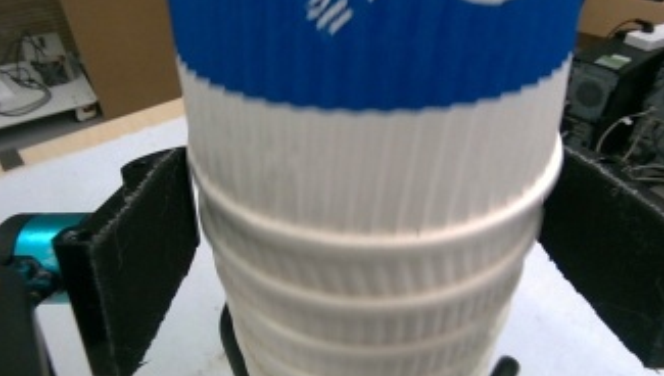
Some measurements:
Is pixel x=591, y=248 less than 0.12 meters from the camera?
yes

I'd like the distance from the camera to pixel x=180, y=180. Answer in m.
0.095

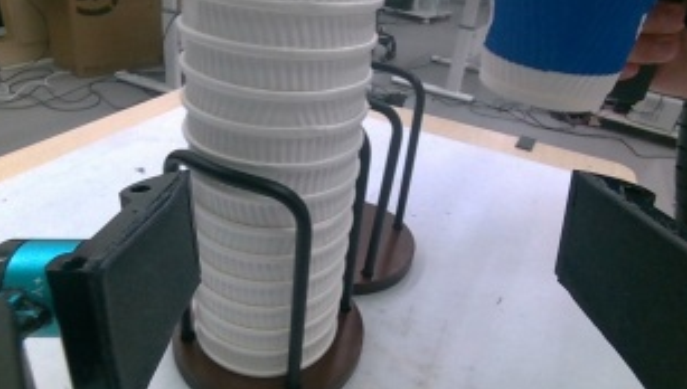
Is pixel x=354, y=302 less than 0.13 meters from the camera?
no

I'd like the distance from the camera to pixel x=115, y=193. Answer in m.
0.393

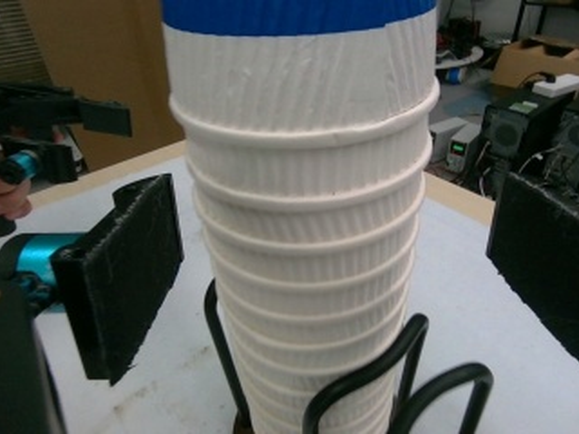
Is pixel x=33, y=246 less than 0.13 meters from the camera?
yes

I'd like the distance from the camera to pixel x=330, y=161. Answer in m.
0.094

